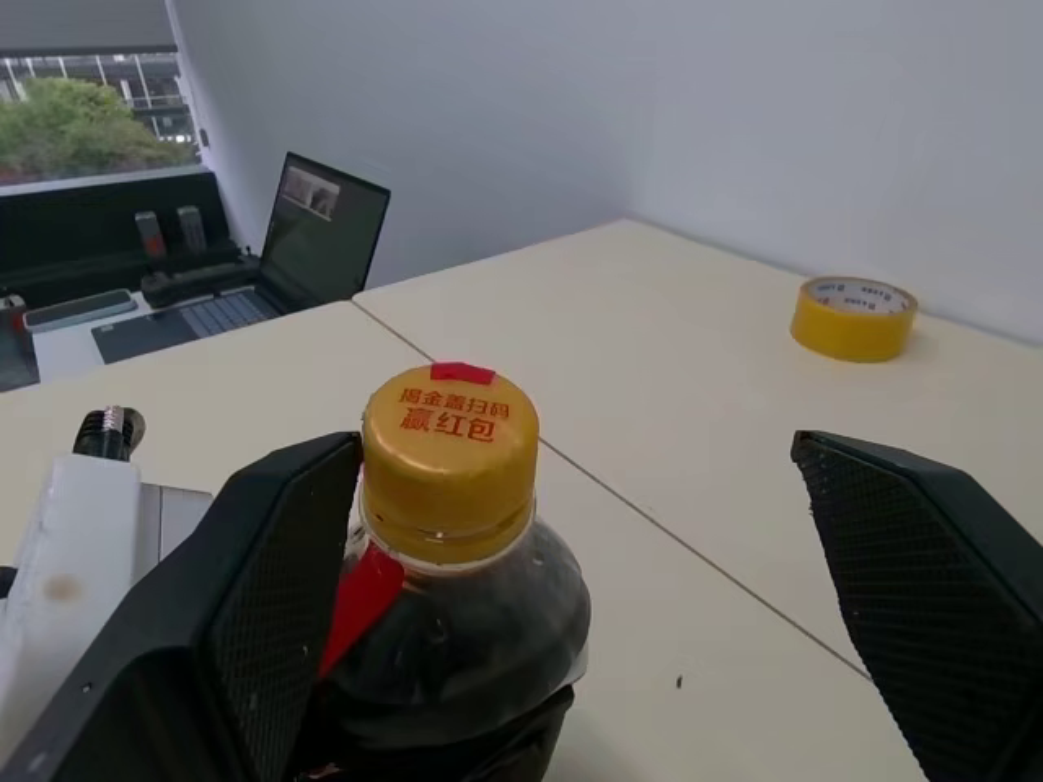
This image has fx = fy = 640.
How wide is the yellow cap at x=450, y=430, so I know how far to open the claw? about 2.6cm
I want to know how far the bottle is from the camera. about 10.1cm
